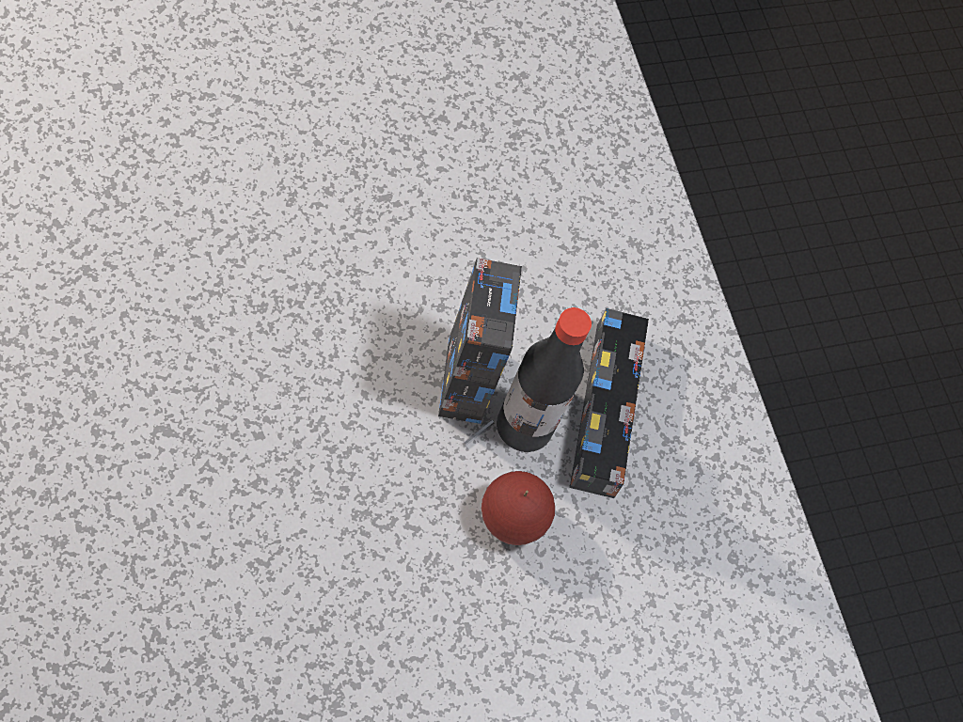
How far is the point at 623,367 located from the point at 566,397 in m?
0.146

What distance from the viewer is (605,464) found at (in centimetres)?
159.9

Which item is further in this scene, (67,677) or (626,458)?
(626,458)

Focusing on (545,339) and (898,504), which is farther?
(898,504)

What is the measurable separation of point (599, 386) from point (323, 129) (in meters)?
0.431

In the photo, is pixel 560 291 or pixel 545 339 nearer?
pixel 545 339

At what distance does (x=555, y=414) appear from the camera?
1557 mm

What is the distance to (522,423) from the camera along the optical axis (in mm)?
1581

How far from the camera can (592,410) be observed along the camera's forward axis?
1624 millimetres

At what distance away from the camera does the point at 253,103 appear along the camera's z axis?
5.795 feet

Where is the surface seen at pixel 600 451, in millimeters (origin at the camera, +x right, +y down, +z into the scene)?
(120, 91, 1605)

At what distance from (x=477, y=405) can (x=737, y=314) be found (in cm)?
125.0

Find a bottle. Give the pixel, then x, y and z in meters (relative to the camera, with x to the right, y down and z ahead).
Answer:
[544, 384], at (0.060, 0.023, 1.506)

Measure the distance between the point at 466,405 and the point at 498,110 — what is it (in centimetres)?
39.7

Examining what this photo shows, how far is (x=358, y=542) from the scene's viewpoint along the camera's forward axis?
5.118 ft

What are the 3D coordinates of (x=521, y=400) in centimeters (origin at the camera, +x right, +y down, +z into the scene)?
(3.9, 3.9, 155.1)

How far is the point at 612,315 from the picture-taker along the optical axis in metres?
1.678

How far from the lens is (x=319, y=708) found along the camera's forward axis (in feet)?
4.860
